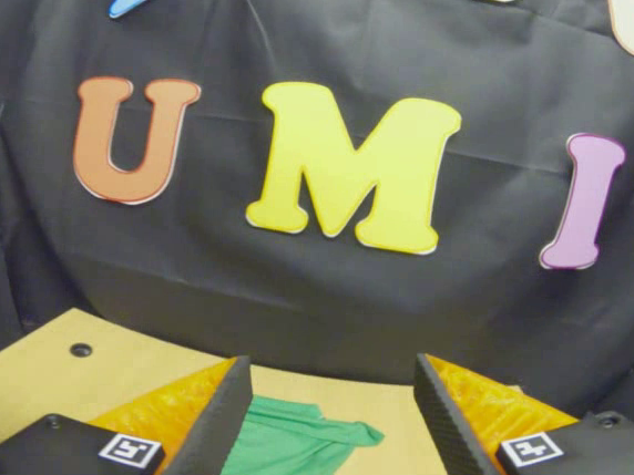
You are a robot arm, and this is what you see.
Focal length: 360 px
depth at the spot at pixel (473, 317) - 643 millimetres
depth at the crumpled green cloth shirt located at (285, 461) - 458 millimetres
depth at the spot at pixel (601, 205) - 548 millimetres
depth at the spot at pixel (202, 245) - 666 millimetres
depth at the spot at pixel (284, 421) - 564 millimetres
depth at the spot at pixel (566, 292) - 609 millimetres
